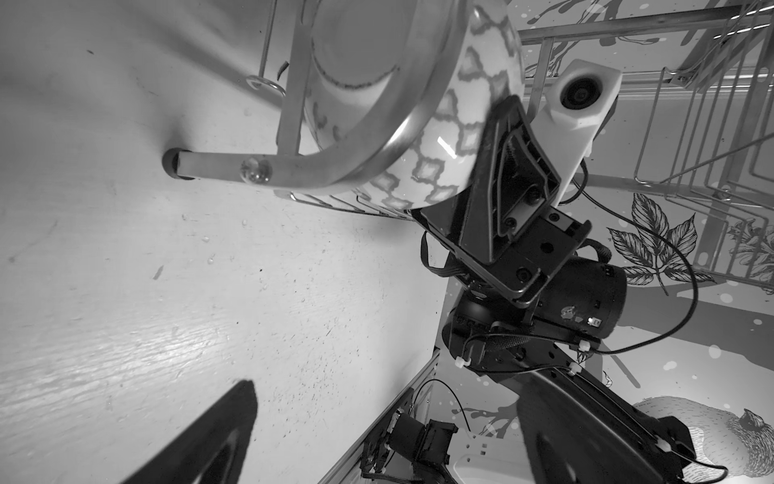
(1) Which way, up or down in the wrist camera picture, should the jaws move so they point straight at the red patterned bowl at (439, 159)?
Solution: up
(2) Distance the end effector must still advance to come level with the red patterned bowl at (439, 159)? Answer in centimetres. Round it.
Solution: 5
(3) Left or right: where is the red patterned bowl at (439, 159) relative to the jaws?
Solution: right
